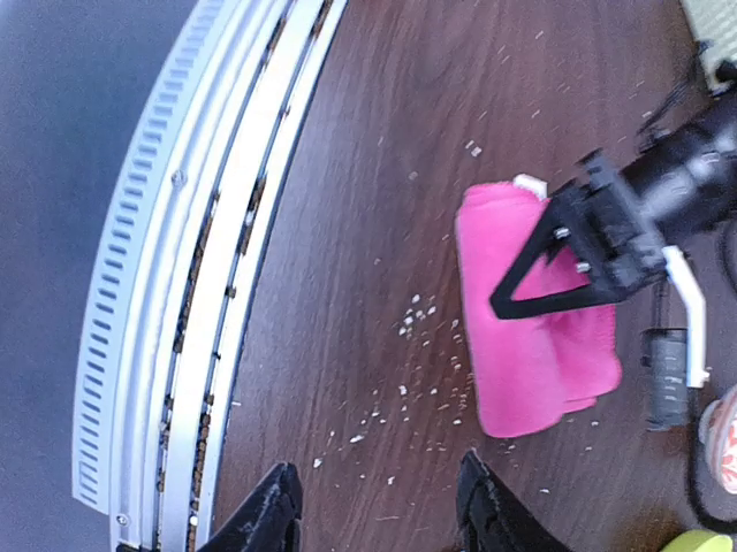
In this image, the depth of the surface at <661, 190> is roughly 152mm.
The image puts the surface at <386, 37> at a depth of 270mm.
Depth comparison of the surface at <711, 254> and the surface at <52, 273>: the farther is the surface at <711, 254>.
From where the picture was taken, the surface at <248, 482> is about 242mm away.
